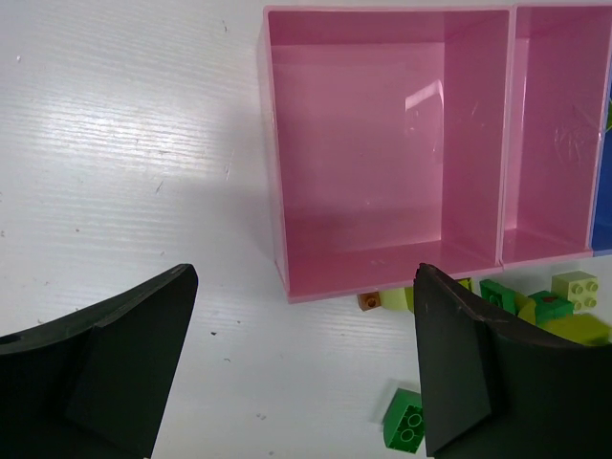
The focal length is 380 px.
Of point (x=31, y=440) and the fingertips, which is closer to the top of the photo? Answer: The fingertips.
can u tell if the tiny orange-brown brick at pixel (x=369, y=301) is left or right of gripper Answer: Right.
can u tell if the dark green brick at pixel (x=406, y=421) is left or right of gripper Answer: Right.
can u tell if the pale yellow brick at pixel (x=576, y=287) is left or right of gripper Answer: Right.
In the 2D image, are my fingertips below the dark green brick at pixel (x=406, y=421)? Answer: No.
